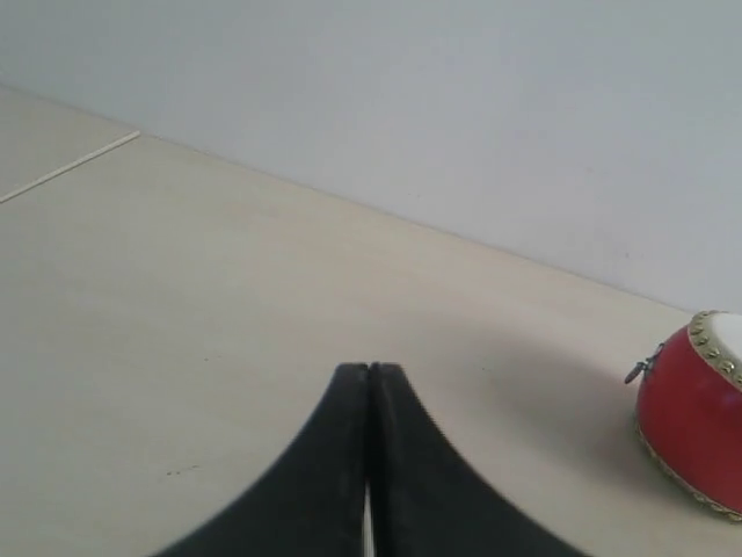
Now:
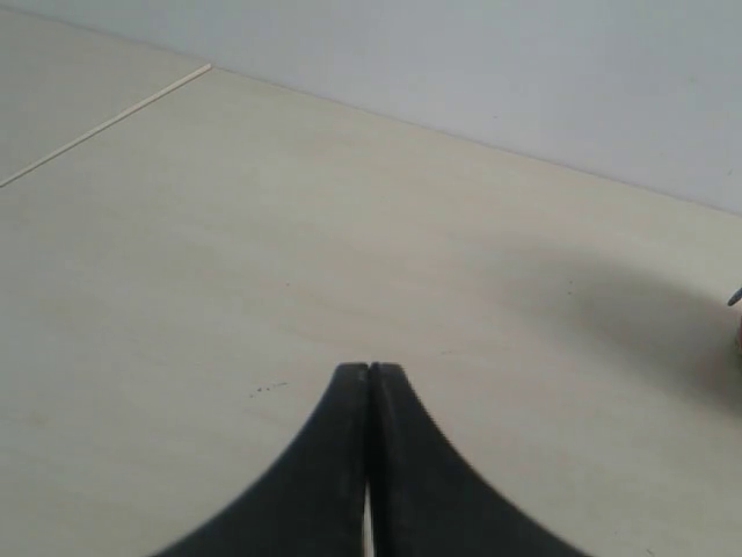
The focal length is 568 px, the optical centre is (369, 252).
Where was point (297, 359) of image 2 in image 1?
[211, 441]
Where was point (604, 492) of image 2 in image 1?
out of view
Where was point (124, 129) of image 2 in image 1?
[42, 194]
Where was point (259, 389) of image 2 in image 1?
[167, 475]
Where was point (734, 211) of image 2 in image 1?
[632, 293]
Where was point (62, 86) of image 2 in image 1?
out of view
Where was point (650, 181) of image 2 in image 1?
[558, 263]
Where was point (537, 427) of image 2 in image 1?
hidden
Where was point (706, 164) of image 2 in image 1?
[606, 249]
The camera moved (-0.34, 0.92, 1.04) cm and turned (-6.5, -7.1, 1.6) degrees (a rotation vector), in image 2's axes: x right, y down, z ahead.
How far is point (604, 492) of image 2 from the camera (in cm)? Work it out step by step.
Match in image 1: out of view, so can't triangulate
Estimated depth ≈ 32.0 cm
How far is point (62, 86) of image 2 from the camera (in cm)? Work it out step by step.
Match in image 1: out of view, so can't triangulate
Estimated depth ≈ 60.2 cm
